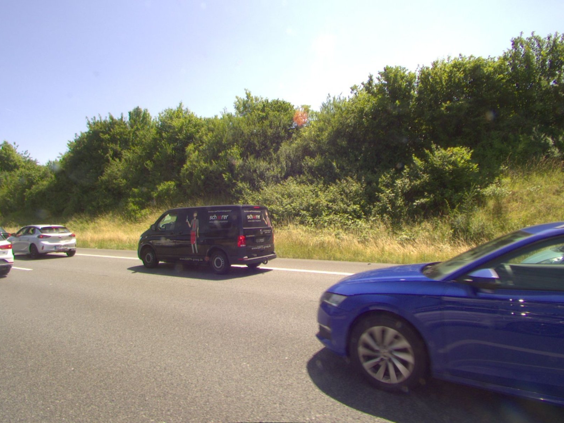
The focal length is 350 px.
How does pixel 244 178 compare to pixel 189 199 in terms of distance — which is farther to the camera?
pixel 189 199

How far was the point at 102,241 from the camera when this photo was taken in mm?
21447

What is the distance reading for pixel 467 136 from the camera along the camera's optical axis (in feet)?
69.2

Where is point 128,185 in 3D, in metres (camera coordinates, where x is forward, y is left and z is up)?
(32.77, 14.71, 2.37)

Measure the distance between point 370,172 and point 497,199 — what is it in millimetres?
7654

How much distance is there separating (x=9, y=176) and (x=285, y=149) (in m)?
47.1

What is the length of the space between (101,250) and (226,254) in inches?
508

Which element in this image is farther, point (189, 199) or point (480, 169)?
point (189, 199)

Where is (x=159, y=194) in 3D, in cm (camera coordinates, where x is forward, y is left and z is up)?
(2968, 1063, 142)

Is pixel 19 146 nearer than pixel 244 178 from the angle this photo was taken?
No

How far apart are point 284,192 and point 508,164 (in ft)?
40.2

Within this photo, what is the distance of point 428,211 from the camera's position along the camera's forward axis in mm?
17669

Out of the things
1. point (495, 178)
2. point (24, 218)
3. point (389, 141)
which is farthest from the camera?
point (24, 218)

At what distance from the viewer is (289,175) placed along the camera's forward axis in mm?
25458

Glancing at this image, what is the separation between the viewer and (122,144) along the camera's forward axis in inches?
1447

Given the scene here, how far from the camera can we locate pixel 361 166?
906 inches

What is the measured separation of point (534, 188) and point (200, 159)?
74.4ft

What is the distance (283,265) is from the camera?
11657 mm

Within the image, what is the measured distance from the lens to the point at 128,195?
32.7 meters

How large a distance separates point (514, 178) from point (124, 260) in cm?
1863

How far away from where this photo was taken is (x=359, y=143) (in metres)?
23.7

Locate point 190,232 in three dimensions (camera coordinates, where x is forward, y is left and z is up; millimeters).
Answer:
(10126, 2703, -609)

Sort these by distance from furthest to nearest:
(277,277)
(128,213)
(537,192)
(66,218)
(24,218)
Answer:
(24,218), (66,218), (128,213), (537,192), (277,277)
